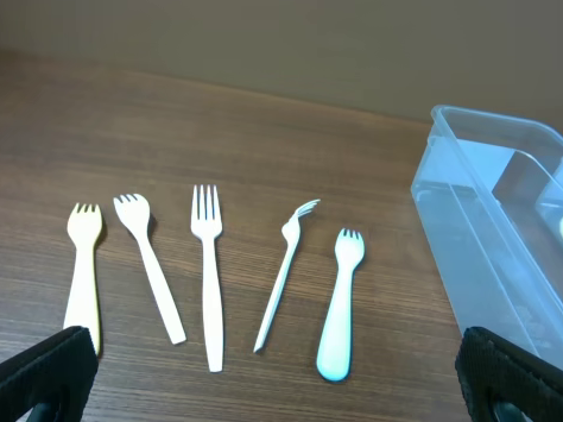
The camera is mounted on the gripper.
Which way should the end effector shift to line up with the glossy white plastic fork near (333, 358), left or right? Answer in a sentence.
Answer: Relative to my fingers, the glossy white plastic fork near (333, 358) is on my right.
What vertical correction in the tool frame aligns the tool tip with the glossy white plastic fork near (333, 358), in cm? A rough figure will do. Answer in a sentence.
Answer: From the hand camera's perspective, the glossy white plastic fork near (333, 358) is offset from the gripper centerline by 13 cm down.
What's the approach-axis offset to the glossy white plastic fork near (333, 358) from the fingertips, in cm? A rough figure will do. Answer in a sentence.
Answer: The forward distance from the fingertips along the tool axis to the glossy white plastic fork near (333, 358) is 12 cm.
